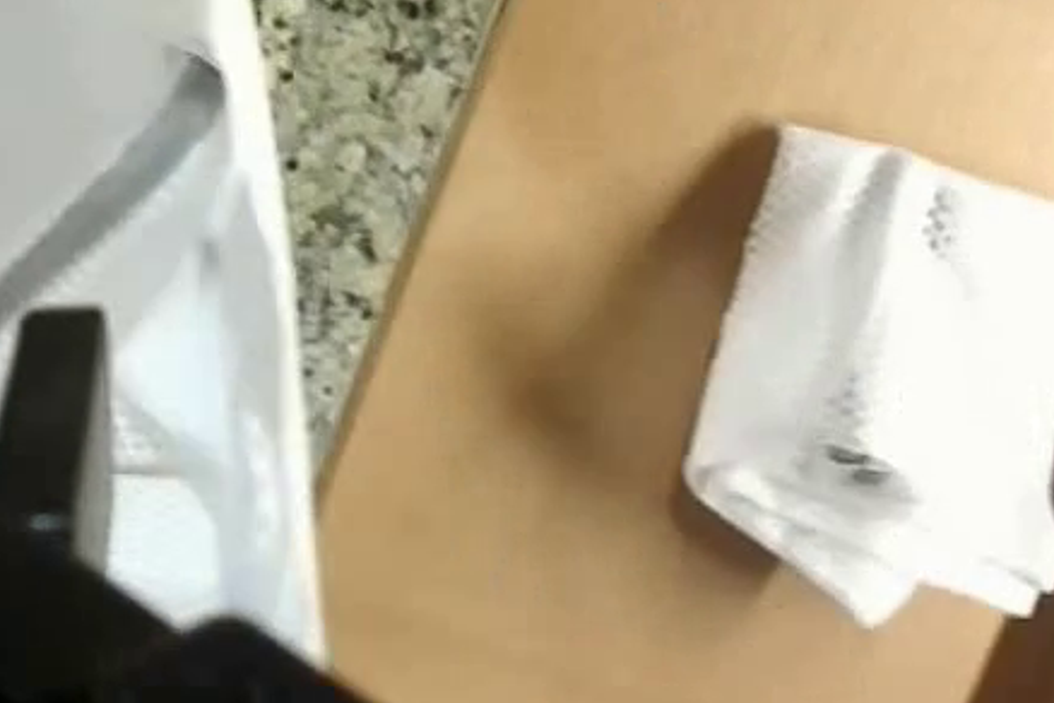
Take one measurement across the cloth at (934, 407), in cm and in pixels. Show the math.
True size ≈ 16.7 cm
Edges: (864, 626), (1005, 189)
Apparent size = √((1005 − 864)² + (626 − 189)²) = 459 px
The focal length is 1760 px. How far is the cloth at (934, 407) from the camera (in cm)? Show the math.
Distance from the camera = focal length × true size / apparent size = 1760 × 16.7 / 459 = 64.0 cm
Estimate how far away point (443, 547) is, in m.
0.685
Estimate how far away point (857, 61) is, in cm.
67.3
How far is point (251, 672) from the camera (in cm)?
9.5
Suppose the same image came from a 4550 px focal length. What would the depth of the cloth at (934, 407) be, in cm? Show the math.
Distance from the camera = focal length × true size / apparent size = 4550 × 16.7 / 459 = 165.5 cm
